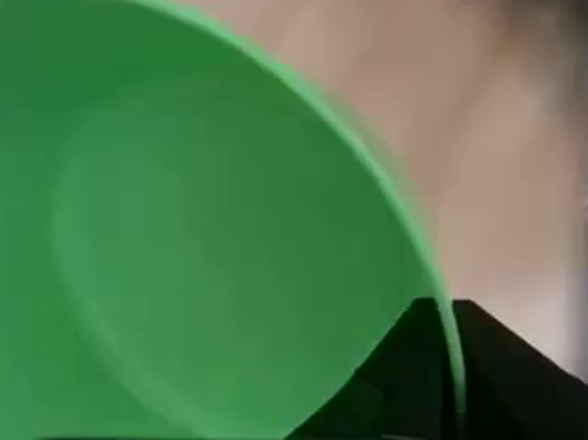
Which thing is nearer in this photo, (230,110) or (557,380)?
(557,380)

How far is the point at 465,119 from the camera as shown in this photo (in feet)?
1.420

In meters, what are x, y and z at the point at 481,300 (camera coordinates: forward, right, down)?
(0.377, 0.124, 0.054)

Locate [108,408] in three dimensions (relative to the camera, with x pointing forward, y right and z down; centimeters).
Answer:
(14.9, -4.4, 4.5)

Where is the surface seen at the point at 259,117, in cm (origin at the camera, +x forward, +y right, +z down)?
(12.7, -0.7, -2.2)

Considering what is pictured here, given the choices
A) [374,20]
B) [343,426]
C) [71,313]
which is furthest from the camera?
[374,20]

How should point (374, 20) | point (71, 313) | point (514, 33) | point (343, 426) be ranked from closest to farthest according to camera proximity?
point (343, 426) < point (71, 313) < point (374, 20) < point (514, 33)

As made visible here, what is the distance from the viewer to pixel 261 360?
0.467 feet

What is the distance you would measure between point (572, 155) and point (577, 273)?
0.125 metres

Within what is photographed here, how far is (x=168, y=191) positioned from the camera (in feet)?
0.461

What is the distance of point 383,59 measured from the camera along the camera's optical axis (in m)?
0.396

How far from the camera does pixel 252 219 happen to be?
13.5 centimetres

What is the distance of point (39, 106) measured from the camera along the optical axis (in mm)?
133

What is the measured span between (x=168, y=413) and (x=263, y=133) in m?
0.076

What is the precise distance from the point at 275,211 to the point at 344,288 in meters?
0.023

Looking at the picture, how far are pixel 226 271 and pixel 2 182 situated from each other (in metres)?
0.052

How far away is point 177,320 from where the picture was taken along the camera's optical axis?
0.148 metres

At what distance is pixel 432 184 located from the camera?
1.260 ft

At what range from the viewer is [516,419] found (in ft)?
0.199

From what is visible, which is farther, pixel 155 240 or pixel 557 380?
pixel 155 240

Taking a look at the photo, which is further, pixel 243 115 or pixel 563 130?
pixel 563 130

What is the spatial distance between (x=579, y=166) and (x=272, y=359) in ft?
1.572
